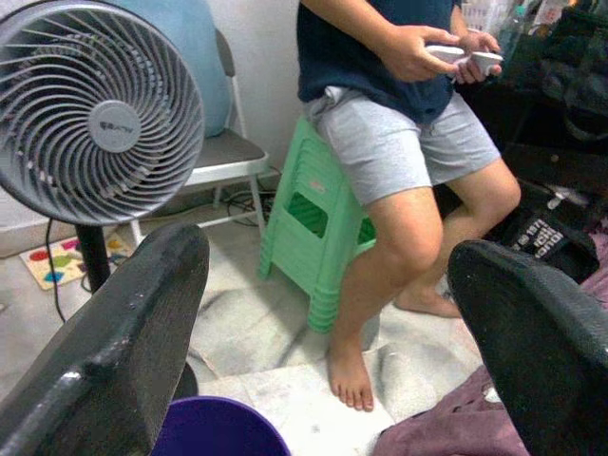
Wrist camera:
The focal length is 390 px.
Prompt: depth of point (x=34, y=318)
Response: Maybe 973 millimeters.

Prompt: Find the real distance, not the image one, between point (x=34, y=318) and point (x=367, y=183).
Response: That's roughly 895 millimeters.

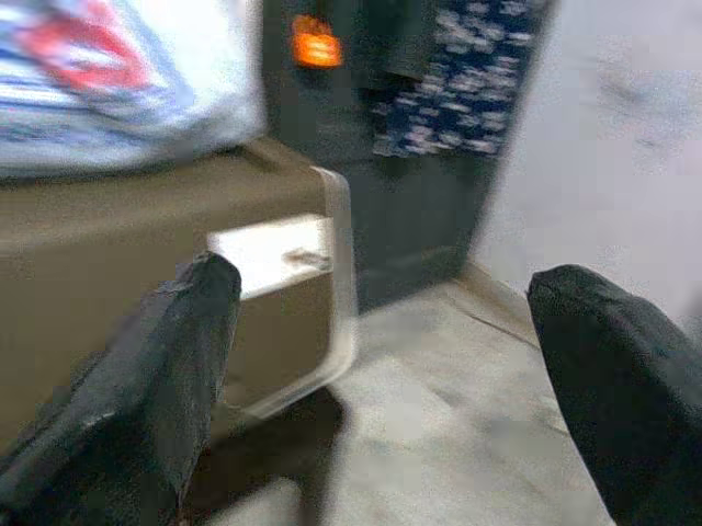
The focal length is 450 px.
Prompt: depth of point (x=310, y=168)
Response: Maybe 385 millimeters.

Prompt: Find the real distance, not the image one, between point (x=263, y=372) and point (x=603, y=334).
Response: That's roughly 317 millimeters.

